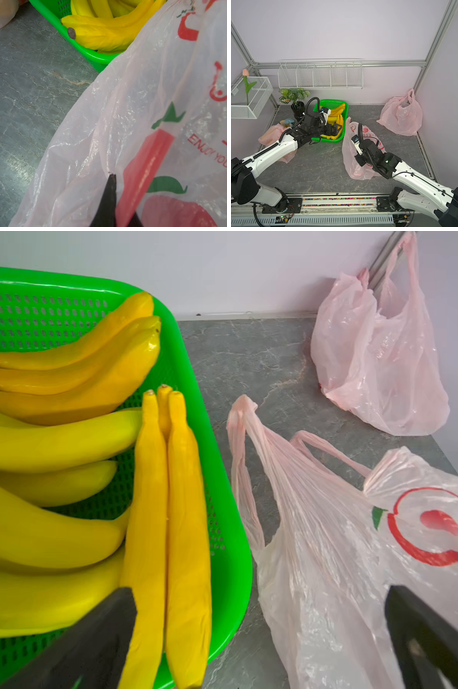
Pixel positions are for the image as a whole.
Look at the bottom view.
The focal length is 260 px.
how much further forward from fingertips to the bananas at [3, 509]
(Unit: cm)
That'd be 8.0 cm.
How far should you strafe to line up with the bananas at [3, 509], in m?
Looks like 0.173 m left.
